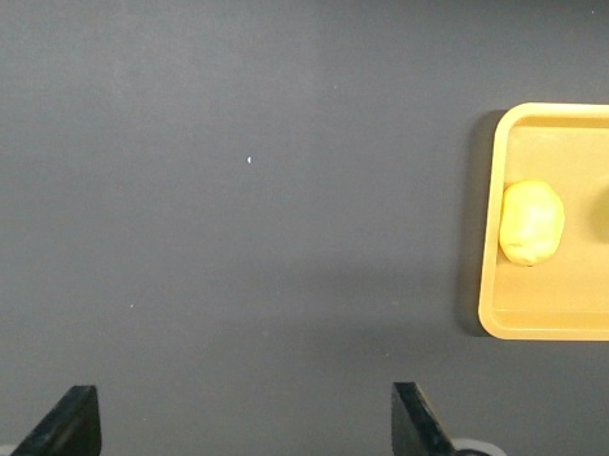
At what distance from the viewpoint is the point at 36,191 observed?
54.7 cm

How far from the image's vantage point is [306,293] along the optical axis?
585mm

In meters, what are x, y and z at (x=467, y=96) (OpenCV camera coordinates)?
(0.178, -0.145, 0.560)

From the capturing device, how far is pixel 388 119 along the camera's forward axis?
559 mm

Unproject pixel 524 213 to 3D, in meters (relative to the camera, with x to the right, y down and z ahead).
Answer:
(0.229, -0.016, 0.536)

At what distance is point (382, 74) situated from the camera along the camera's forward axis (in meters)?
0.551

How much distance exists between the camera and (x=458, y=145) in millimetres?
568

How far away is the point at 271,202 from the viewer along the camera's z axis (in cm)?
56.6

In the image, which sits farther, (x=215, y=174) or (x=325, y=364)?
(x=325, y=364)

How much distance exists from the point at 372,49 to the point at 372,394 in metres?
0.399

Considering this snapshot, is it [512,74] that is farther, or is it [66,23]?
[512,74]

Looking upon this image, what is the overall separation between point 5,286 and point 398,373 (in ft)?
1.553

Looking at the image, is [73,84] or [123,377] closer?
[73,84]

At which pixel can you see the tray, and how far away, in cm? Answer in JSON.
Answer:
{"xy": [513, 312], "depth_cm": 59.5}

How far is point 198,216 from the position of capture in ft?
1.849

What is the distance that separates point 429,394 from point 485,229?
209 millimetres

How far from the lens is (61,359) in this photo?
1.906 feet

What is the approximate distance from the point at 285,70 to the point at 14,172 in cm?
32.2
